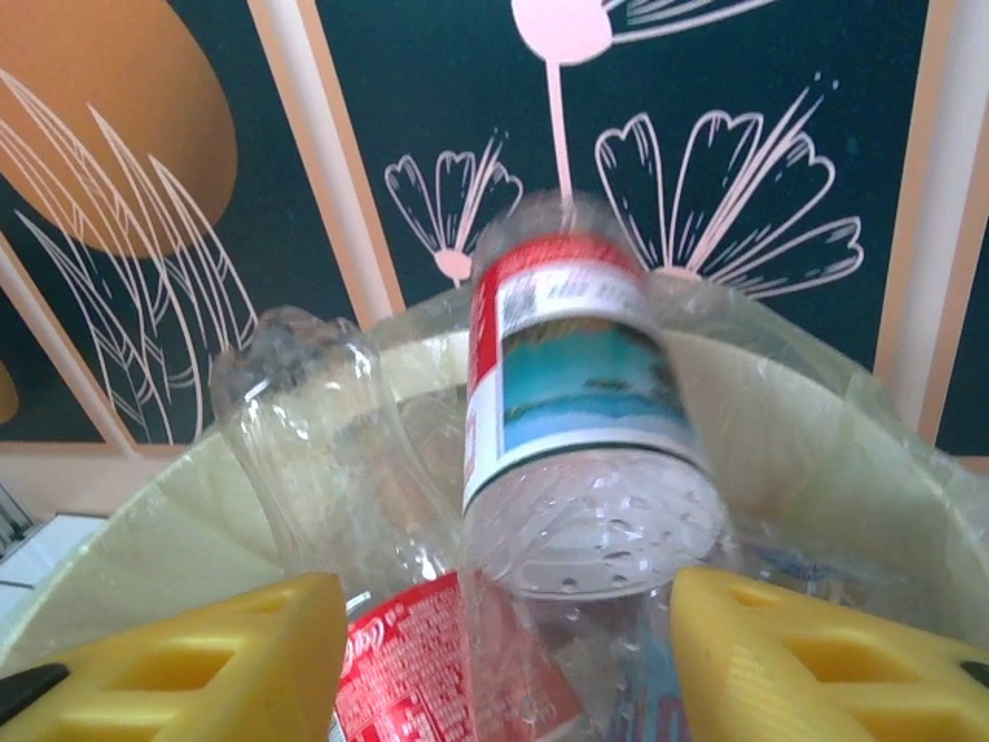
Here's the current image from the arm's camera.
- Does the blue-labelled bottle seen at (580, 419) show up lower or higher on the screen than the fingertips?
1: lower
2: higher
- 2: higher
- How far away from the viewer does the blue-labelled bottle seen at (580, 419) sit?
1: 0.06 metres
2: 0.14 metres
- 2: 0.14 metres
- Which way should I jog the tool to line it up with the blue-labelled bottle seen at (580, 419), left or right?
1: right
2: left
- 1: right
